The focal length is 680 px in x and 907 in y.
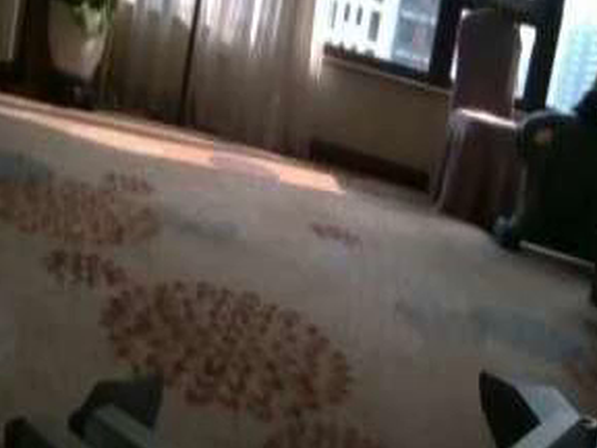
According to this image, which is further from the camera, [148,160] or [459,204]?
[459,204]

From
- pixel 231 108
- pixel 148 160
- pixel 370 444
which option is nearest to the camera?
pixel 370 444

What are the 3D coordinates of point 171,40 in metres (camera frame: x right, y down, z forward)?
(-0.798, -0.860, 4.125)

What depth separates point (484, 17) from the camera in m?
3.899

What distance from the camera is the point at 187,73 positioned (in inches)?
160.16

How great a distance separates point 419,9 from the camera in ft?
13.613

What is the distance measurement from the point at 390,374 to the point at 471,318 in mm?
602

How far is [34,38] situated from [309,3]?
162.3cm

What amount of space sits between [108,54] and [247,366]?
3.130 meters

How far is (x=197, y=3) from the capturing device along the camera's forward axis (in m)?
3.982

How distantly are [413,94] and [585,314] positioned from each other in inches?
72.63

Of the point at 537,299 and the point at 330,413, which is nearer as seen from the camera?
the point at 330,413

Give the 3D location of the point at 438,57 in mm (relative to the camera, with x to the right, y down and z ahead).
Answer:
(870, -786, 4170)

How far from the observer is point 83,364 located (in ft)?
4.166

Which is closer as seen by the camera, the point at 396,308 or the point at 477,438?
the point at 477,438

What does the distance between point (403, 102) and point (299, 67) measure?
0.656m

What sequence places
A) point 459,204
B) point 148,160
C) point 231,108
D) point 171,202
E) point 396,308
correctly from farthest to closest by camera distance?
point 231,108
point 459,204
point 148,160
point 171,202
point 396,308

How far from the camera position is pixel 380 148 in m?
4.138

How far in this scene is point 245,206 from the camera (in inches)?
103.18

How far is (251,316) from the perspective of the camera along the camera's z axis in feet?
5.492

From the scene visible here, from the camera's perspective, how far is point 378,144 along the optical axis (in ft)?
13.576

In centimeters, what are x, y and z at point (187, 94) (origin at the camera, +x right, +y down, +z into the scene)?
(-69.2, -60.7, 413.4)

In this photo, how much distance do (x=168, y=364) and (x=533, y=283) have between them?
1.799m
